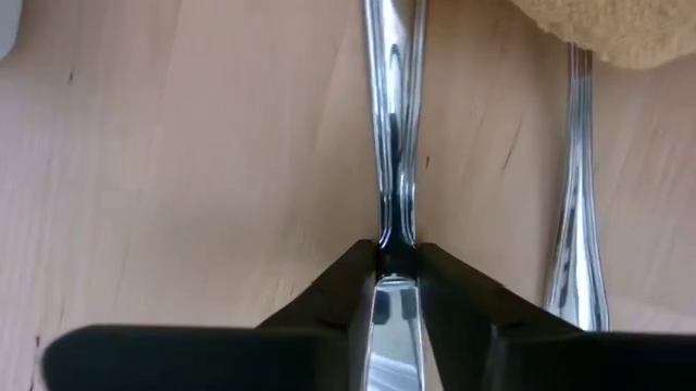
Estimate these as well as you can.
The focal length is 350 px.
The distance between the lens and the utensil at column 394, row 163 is 8.5 cm.
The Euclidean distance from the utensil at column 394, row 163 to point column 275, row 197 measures 3.0 cm.
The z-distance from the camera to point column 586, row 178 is 8.7 cm.
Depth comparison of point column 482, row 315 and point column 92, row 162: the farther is point column 92, row 162.
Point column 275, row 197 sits 8.6 cm from the camera.
